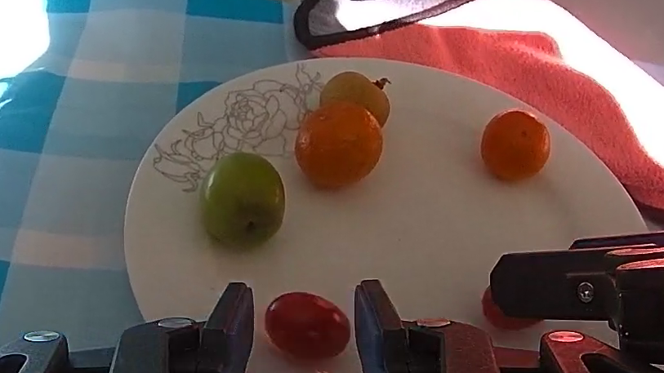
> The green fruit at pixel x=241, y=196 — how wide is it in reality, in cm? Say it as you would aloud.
Three centimetres
